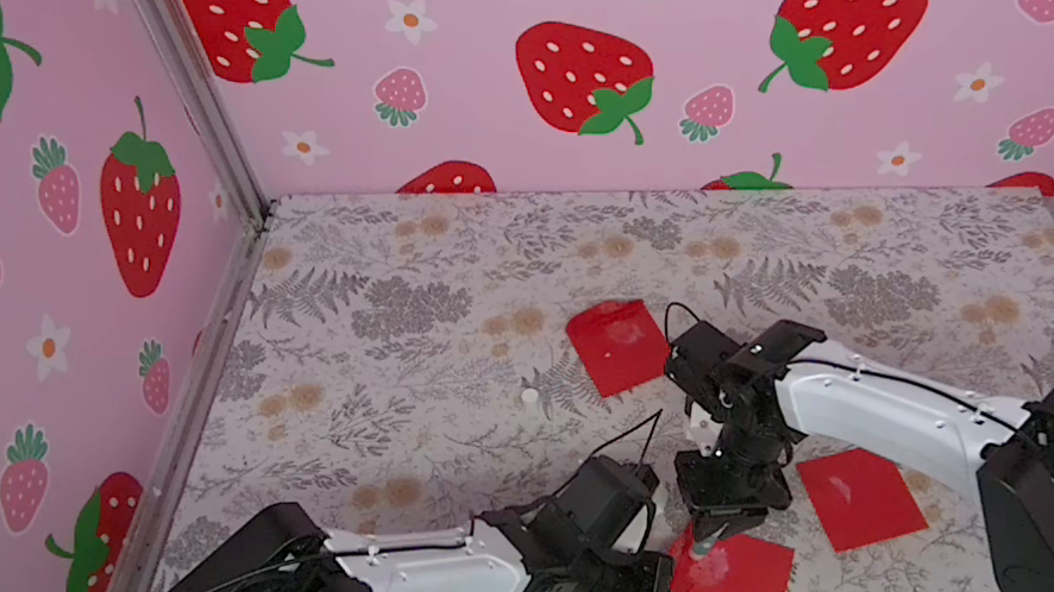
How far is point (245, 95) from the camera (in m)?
1.132
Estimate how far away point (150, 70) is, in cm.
104.1
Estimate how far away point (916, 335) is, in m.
1.102
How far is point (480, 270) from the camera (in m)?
1.167
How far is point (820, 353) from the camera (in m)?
0.664
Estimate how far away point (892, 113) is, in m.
1.167
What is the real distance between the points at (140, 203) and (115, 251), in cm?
7.9
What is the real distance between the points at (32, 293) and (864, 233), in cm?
96.7
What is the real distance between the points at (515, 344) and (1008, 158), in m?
0.735
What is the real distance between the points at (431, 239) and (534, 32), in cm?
32.0
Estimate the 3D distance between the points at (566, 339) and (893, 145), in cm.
53.5
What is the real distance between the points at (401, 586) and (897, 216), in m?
0.925
